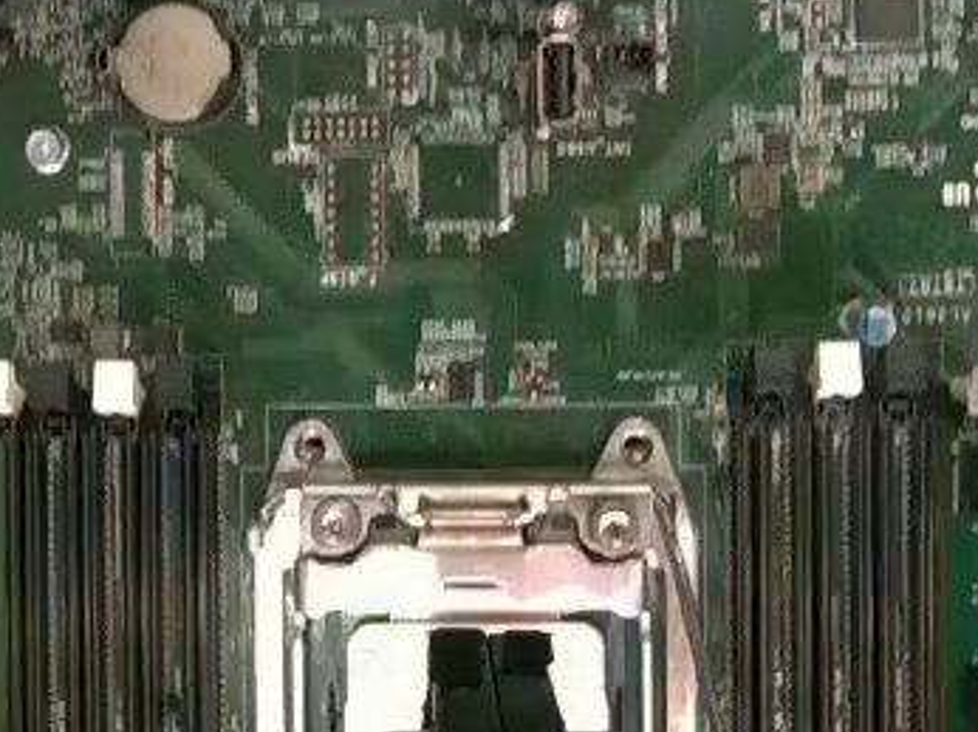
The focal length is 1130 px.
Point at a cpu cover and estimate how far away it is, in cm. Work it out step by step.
Pixel: (479, 521)
Edges: (250, 603), (699, 603)
Size in the image = 699 - 250 = 449 px
True size: about 7.7 cm
Distance = focal length * true size / size in the image = 1130 * 7.7 / 449 = 19.4 cm
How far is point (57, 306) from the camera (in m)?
0.196
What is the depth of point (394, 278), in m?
0.194
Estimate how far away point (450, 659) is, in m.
0.143
